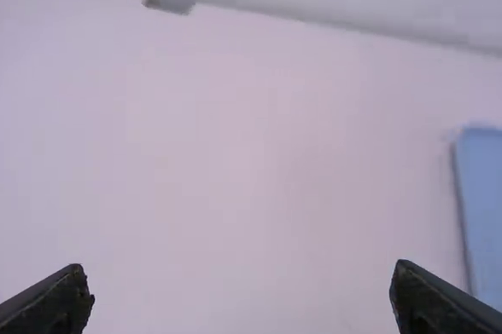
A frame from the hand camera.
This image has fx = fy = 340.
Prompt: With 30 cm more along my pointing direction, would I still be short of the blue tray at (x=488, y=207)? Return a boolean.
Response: false

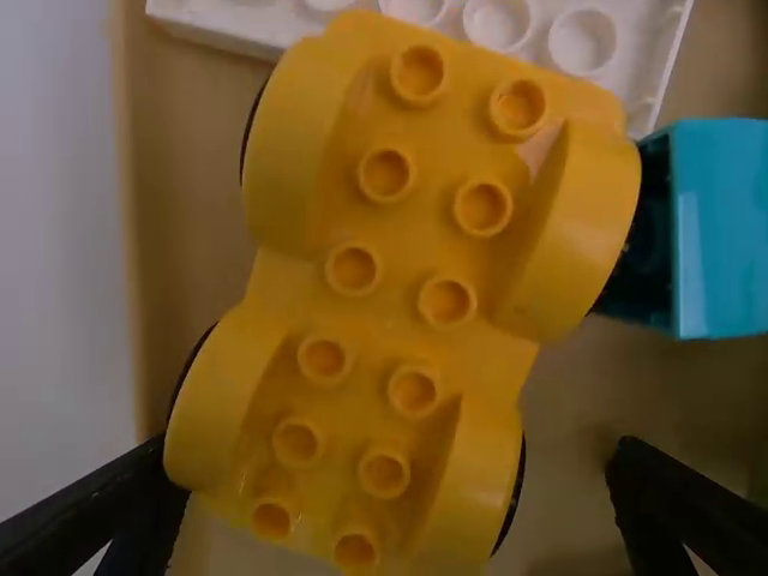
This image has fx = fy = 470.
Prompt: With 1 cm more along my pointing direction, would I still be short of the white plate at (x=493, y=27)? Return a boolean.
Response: true

